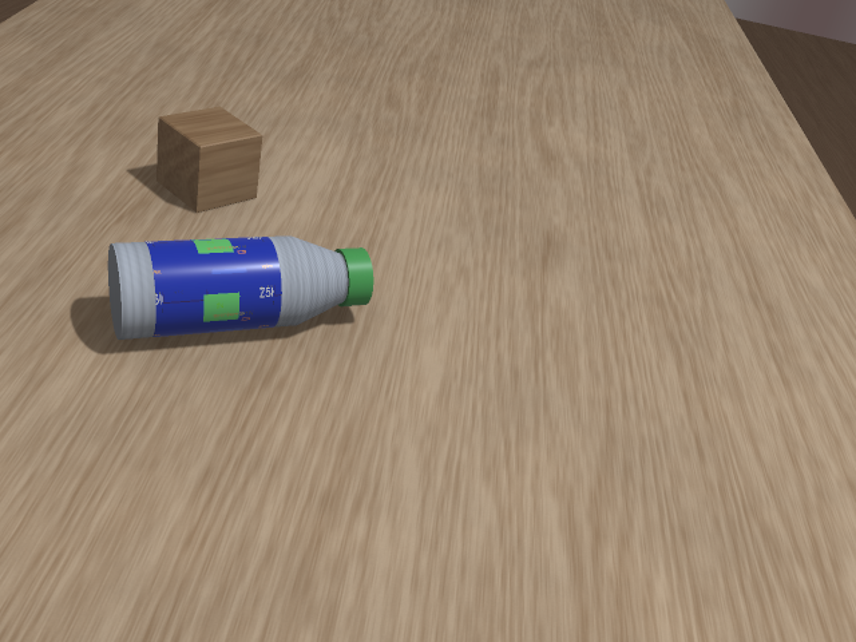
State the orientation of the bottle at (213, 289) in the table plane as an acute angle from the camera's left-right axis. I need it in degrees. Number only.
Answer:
23
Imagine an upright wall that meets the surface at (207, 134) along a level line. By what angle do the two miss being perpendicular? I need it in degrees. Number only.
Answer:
0
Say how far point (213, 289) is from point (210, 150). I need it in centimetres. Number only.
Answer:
13.5
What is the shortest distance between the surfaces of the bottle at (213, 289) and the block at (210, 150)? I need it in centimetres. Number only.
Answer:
8.7
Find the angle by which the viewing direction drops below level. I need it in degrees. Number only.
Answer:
34
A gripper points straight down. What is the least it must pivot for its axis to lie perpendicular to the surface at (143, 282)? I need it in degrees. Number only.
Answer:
48
